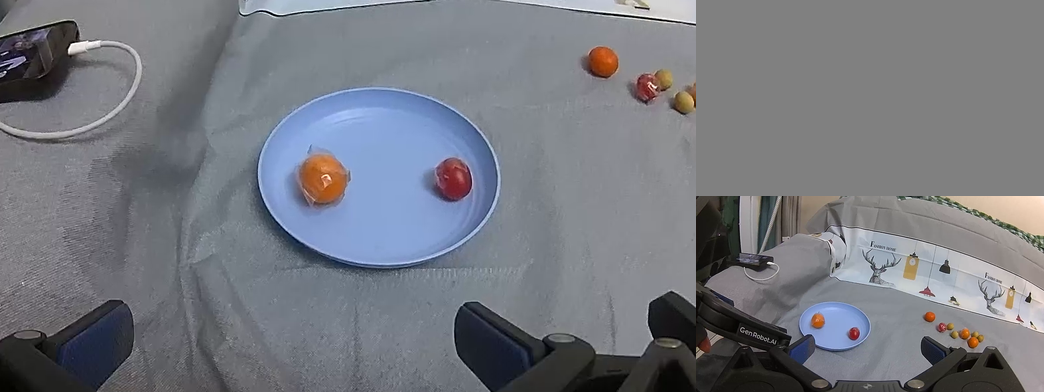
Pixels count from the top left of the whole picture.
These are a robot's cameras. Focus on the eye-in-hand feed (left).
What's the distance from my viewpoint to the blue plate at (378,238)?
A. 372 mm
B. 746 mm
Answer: A.
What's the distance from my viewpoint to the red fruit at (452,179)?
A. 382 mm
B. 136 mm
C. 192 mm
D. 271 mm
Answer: A.
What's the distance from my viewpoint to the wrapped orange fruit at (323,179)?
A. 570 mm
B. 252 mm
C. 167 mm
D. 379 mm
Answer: D.
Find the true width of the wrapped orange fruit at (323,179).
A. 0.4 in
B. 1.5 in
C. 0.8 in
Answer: B.
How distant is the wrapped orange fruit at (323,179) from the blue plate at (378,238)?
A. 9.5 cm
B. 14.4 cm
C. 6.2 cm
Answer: C.
